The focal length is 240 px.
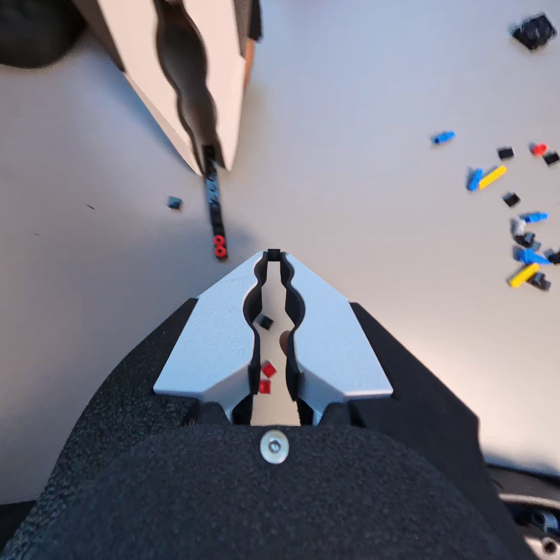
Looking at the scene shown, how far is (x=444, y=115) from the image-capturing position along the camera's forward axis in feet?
0.624

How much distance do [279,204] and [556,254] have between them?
0.203 metres

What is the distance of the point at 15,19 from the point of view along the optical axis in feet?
0.575

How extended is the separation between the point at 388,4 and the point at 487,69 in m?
0.096

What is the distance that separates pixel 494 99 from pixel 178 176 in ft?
0.833

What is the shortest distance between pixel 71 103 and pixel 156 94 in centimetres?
11.1

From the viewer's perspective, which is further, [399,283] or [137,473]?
[399,283]

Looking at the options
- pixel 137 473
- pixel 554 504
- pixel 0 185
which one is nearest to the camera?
pixel 137 473

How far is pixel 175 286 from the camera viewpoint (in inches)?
7.09

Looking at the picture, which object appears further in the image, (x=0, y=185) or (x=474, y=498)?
(x=0, y=185)

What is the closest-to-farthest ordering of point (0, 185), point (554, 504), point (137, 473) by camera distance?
point (137, 473), point (554, 504), point (0, 185)

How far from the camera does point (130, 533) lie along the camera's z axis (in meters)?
0.039

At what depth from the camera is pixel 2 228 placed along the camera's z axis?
7.19 inches

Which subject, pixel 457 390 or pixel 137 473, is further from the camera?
pixel 457 390

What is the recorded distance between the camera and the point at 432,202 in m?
0.185

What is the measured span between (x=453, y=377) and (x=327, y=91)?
23.6cm

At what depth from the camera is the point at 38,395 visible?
0.568ft

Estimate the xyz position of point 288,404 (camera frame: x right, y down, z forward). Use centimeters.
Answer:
(0.6, 8.8, 17.3)

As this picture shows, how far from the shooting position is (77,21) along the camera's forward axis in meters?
0.189

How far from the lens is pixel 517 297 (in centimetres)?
17.9

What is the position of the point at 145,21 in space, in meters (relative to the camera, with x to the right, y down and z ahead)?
(-0.070, -0.135, 0.123)

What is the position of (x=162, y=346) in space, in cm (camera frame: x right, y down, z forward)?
(-3.6, 2.1, 7.5)

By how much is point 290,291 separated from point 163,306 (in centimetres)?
11.9
